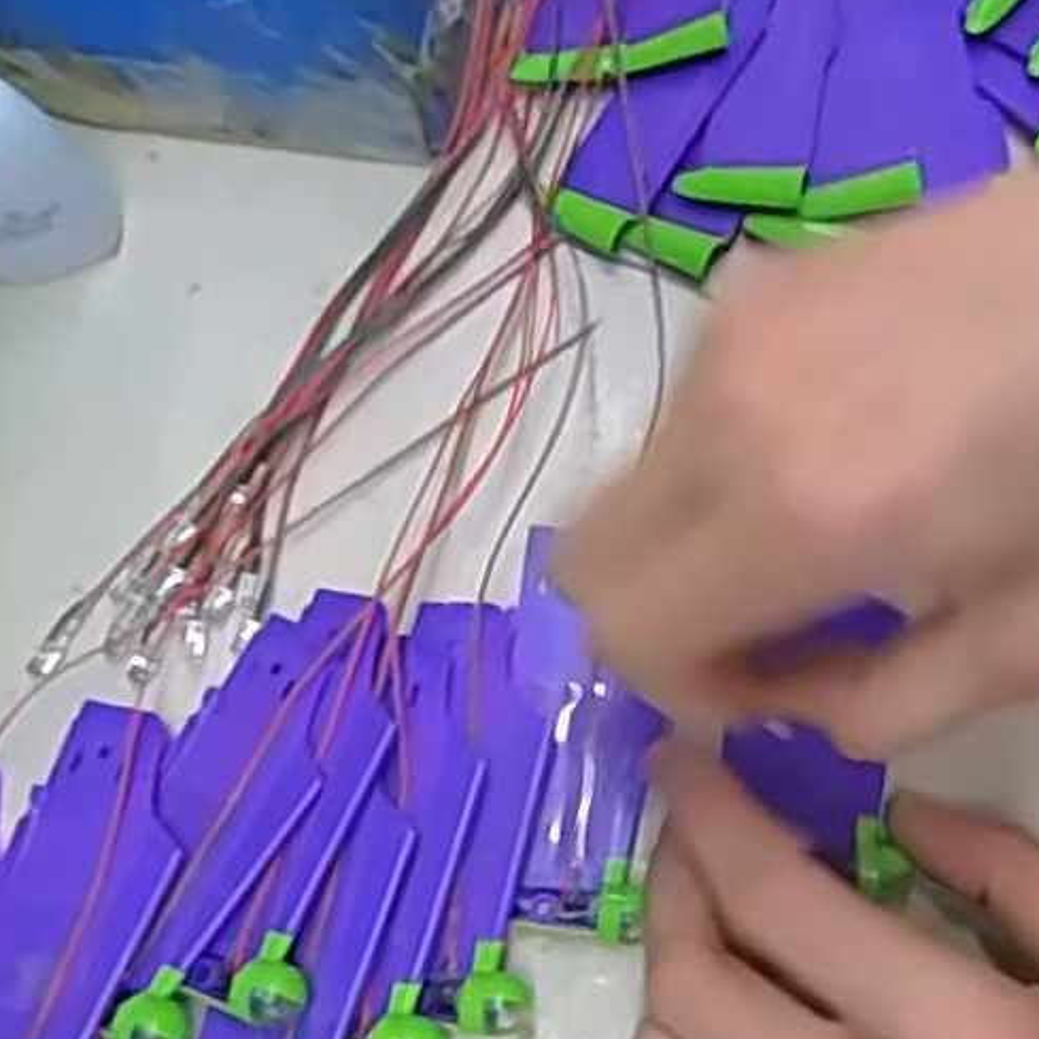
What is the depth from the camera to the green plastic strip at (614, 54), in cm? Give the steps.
Edge pixels: (512, 80), (730, 30)
Actual size across the view ≈ 5.6 cm
Apparent size = √((730 - 512)² + (80 - 30)²) = 224 px
Focal length ≈ 1290 px
Depth = focal length · actual size / apparent size = 1290 · 5.6 / 224 = 32.2 cm
